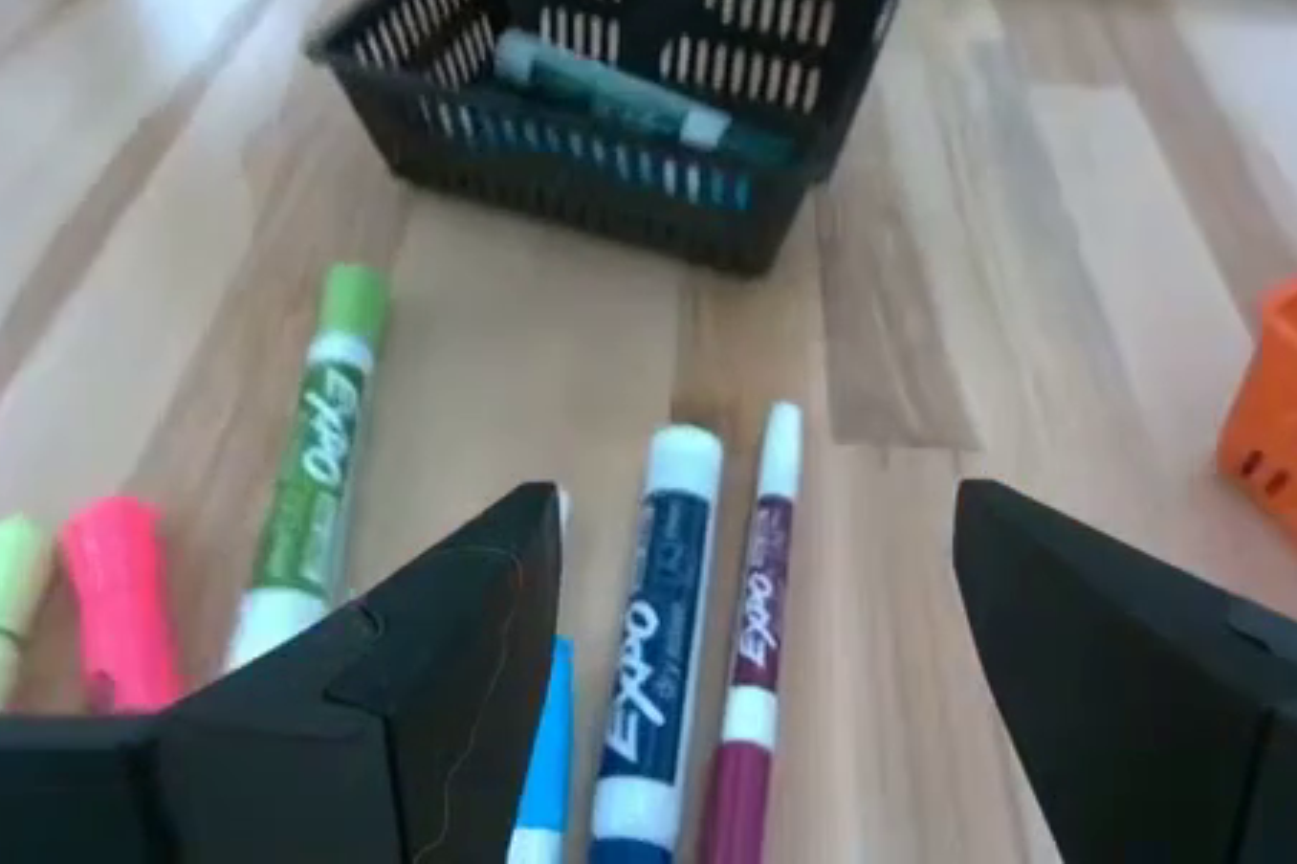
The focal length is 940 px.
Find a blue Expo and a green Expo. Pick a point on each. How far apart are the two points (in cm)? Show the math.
Blue Expo: at (664, 621), depth ≈ 19.5 cm
Green Expo: at (308, 460), depth ≈ 21.6 cm
Gap across the image ≈ 8.8 cm
Depth gap = 21.6 − 19.5 = 2.1 cm
Straight-line distance = √(gap across the image² + depth gap²) = √(8.8² + 2.1²) = 9.0 cm
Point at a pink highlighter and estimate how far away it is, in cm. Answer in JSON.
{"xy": [113, 601], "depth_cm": 19.3}
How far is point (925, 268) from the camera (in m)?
0.295
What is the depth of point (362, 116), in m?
0.280
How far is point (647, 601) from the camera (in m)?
0.198
